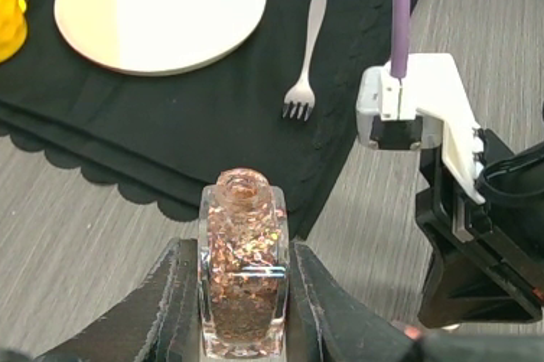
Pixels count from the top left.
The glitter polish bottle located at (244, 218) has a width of 1.8 centimeters.
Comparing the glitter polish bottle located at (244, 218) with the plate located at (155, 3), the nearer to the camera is the glitter polish bottle.
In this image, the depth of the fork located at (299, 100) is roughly 50.0 centimeters.
